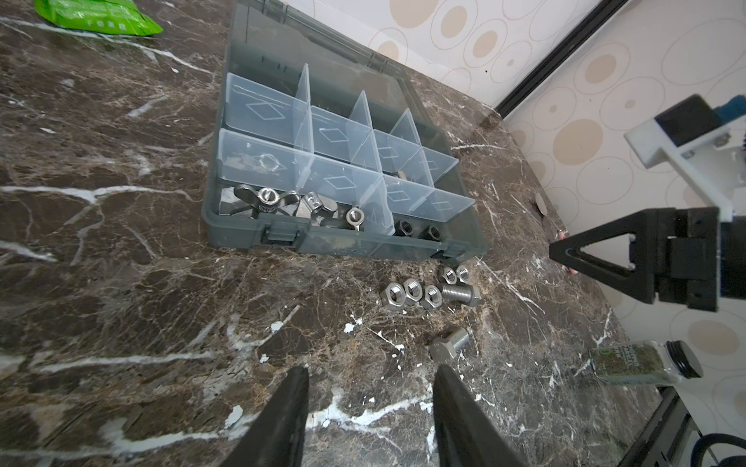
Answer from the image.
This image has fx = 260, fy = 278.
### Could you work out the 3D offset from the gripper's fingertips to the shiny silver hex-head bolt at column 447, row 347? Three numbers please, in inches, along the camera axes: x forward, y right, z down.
(6.3, 3.0, 2.1)

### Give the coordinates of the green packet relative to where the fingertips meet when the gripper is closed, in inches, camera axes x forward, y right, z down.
(5.8, -9.4, -9.3)

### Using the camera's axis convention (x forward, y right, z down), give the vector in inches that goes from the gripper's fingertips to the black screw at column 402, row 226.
(9.1, 1.6, -2.3)

